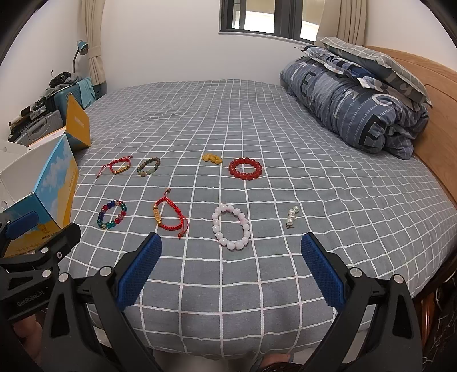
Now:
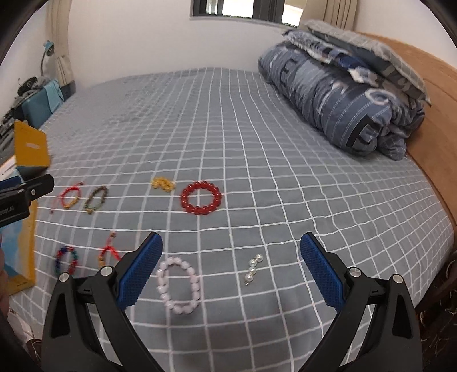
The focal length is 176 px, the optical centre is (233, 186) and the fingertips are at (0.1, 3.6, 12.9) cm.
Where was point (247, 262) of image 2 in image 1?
[286, 212]
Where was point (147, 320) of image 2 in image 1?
[200, 255]
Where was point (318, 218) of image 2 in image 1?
[338, 188]
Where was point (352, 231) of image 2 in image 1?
[367, 200]
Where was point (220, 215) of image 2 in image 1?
[262, 181]
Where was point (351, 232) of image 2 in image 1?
[366, 201]
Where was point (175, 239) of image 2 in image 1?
[226, 194]
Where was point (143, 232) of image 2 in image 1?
[198, 189]
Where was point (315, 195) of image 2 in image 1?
[335, 173]
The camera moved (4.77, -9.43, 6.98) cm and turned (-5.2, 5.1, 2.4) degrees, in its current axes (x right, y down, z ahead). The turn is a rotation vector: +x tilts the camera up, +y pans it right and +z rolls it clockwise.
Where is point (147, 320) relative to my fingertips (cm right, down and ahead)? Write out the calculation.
Match in image 1: (200, 255)
Lens distortion: too large to triangulate
Estimated depth ≈ 15.6 cm
Right of the camera ≈ -10.9 cm
Down from the camera ≈ 17.0 cm
Offset = (right, down, depth) − fingertips = (-10.9, 17.0, 15.6) − (0.1, 3.6, 12.9) = (-11.0, 13.4, 2.7) cm
Is that point where the fingertips would close? no
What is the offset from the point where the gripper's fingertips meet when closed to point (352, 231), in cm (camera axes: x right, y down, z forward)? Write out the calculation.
Match in image 1: (367, 200)
Lens distortion: too large to triangulate
Estimated depth ≈ 27.0 cm
Right of the camera ≈ 22.6 cm
Down from the camera ≈ 8.4 cm
Offset = (right, down, depth) − fingertips = (22.6, 8.4, 27.0) − (0.1, 3.6, 12.9) = (22.5, 4.8, 14.1) cm
Is that point where the fingertips would close? no
